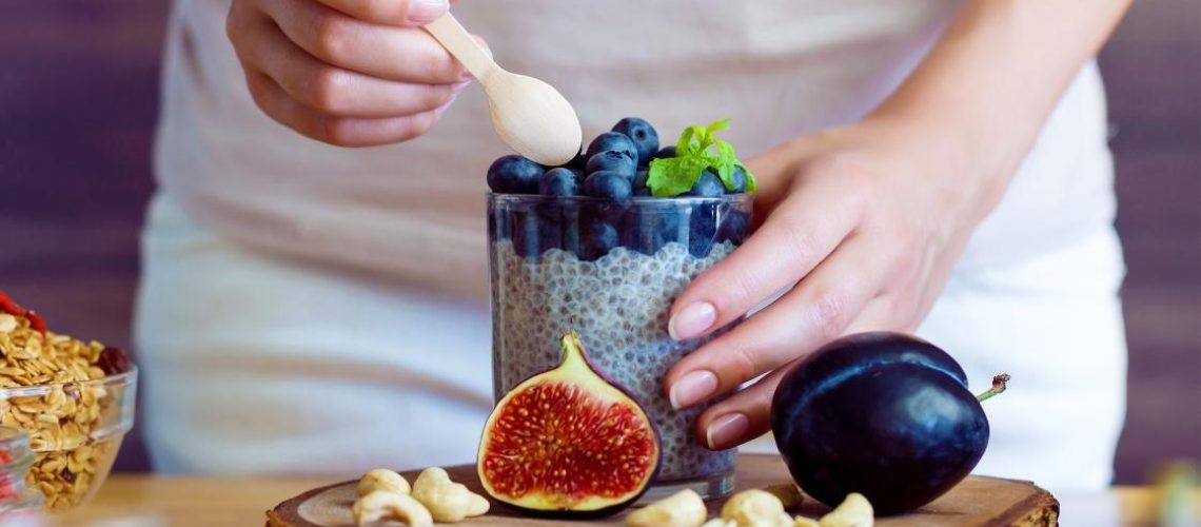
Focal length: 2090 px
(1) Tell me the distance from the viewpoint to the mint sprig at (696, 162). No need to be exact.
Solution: Depth: 63 centimetres.
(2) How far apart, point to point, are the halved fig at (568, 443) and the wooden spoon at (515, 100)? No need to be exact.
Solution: Straight line: 11 centimetres.
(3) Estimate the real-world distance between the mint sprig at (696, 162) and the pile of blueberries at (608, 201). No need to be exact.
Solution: Best guess: 3 centimetres.
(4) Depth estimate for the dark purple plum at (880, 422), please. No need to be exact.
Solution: Somewhere near 59 centimetres.
